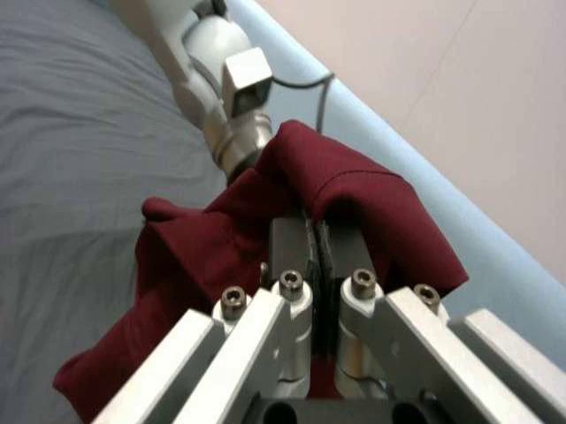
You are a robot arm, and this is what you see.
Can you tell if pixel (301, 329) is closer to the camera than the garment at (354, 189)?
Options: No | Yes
Yes
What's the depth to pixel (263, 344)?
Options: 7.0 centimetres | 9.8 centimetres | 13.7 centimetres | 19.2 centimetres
7.0 centimetres
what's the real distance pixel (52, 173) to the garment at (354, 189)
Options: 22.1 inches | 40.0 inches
22.1 inches
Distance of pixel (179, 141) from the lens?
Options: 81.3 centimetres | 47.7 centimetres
81.3 centimetres
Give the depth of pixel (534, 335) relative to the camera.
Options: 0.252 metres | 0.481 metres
0.481 metres
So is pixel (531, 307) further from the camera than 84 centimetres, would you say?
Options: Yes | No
No
